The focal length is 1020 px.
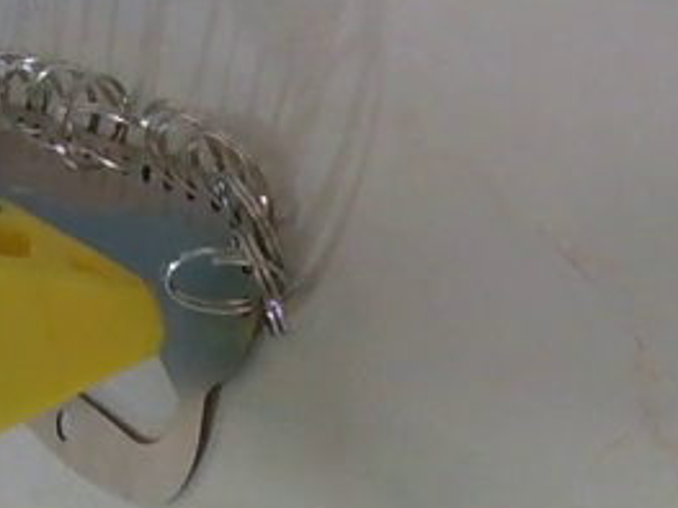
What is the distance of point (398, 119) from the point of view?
18.3cm

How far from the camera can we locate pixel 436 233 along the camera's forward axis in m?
0.173

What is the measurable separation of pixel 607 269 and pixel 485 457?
3.8cm

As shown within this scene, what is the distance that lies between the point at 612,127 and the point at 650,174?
0.010 metres

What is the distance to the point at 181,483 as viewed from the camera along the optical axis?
227 millimetres

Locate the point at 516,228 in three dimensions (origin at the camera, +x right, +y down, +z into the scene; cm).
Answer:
(2.8, -0.4, 16.0)

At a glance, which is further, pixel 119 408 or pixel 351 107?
pixel 119 408

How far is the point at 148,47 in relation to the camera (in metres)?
0.251

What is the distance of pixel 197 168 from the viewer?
22.5 centimetres

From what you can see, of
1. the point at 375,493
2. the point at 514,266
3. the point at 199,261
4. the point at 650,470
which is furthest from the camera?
the point at 199,261

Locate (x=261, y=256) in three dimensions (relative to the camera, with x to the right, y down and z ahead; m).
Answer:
(-0.015, 0.001, 0.209)

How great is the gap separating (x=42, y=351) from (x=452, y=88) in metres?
0.090

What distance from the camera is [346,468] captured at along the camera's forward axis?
18.7 centimetres

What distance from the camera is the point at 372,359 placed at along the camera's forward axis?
18.4cm

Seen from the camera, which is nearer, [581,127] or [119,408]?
[581,127]

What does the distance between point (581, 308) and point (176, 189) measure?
110 millimetres

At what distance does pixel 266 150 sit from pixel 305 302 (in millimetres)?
34

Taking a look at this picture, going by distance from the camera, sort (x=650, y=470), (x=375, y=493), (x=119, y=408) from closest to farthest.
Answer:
(x=650, y=470) < (x=375, y=493) < (x=119, y=408)

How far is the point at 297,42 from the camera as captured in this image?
20.7cm

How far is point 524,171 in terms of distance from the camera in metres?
0.159

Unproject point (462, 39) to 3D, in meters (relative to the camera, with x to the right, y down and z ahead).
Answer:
(0.021, -0.036, 0.172)

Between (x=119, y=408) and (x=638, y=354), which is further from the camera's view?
(x=119, y=408)
